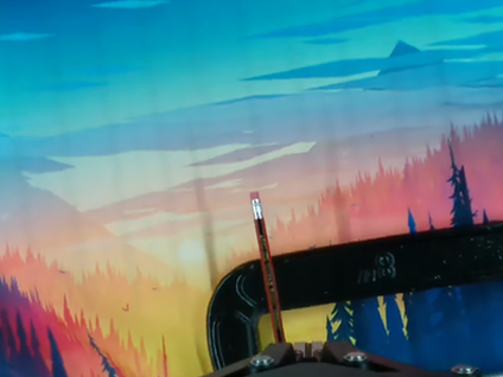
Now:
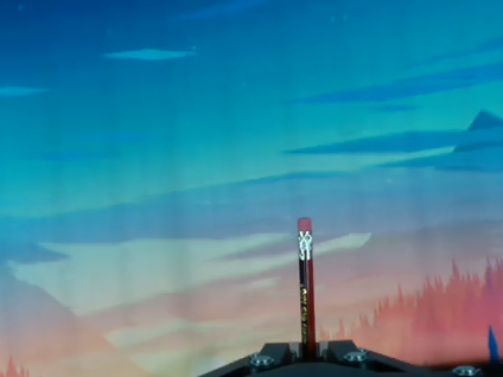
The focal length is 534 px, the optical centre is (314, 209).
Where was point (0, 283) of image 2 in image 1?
[18, 190]
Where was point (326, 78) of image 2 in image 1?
[275, 17]
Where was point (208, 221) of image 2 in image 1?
[184, 134]
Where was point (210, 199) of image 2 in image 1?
[185, 117]
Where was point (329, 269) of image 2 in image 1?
[282, 171]
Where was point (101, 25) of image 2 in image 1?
out of view
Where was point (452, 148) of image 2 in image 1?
[377, 72]
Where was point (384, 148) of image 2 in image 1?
[323, 72]
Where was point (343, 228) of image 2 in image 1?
[292, 137]
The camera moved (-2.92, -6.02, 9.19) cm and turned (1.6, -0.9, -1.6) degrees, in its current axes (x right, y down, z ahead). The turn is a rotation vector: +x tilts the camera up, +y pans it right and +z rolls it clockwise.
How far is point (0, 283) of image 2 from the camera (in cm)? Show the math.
In image 1: (18, 190)
Lens distortion: small
With the camera's turn undone = (18, 190) rotated by (-1.6, 0.9, 1.6) degrees = (30, 197)
Disparity in y = 197 - 283 = -86 px
Pixels from centre = 197 - 209 = -12 px
Depth = (focal length * move down - pixels from centre * move ahead) / disparity = (534 * (-6.02) - (-12) * 9.19) / (-86) = (-3214.68 - (-110.28)) / (-86) = -3104.4 / (-86) = 36.1 cm
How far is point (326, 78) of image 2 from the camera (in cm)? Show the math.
In image 1: (275, 17)
Lens distortion: small
With the camera's turn undone = (275, 17) rotated by (-1.6, 0.9, 1.6) degrees = (289, 33)
Disparity in y = 33 - 78 = -45 px
Pixels from centre = 33 - 209 = -176 px
Depth = (focal length * move down - pixels from centre * move ahead) / disparity = (534 * (-6.02) - (-176) * 9.19) / (-45) = (-3214.68 - (-1617.44)) / (-45) = -1597.24 / (-45) = 35.5 cm
